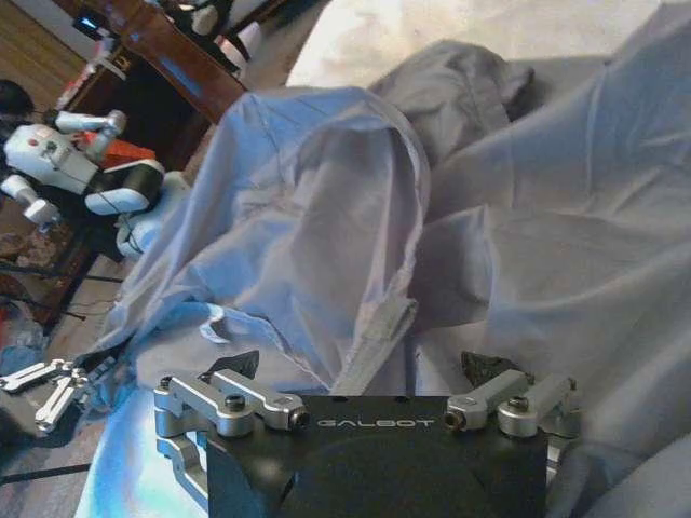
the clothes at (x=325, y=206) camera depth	30.7 centimeters.
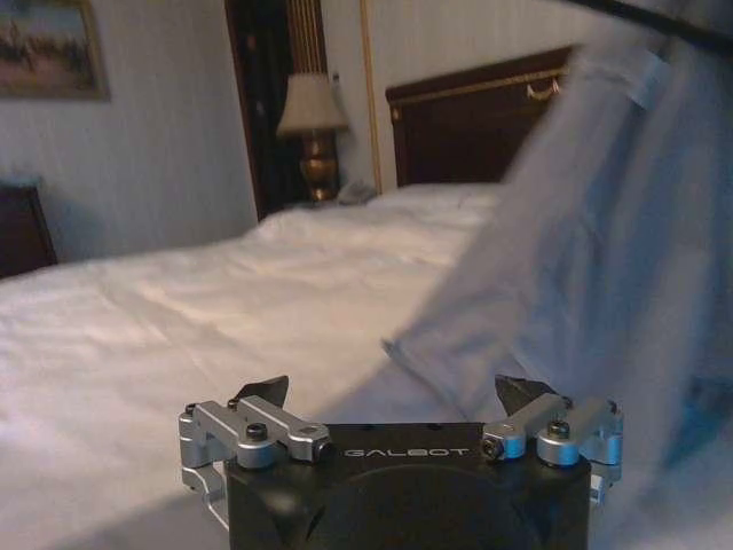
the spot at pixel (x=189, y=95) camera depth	343.7 centimeters.
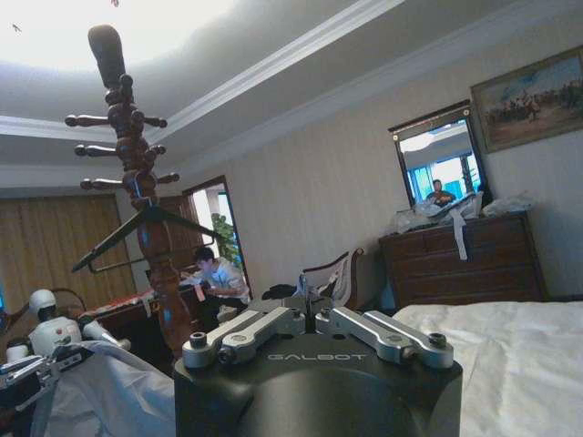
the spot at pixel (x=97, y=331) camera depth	239.7 centimeters.
